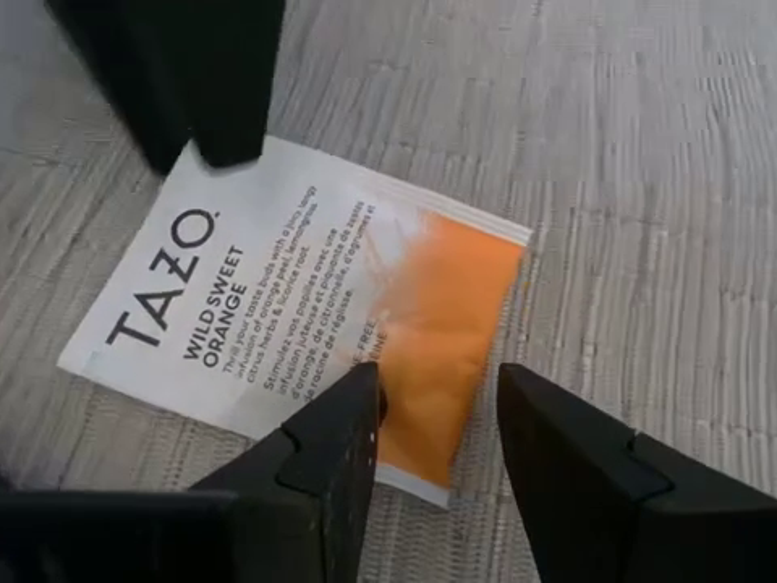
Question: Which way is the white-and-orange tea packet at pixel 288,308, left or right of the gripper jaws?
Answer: left

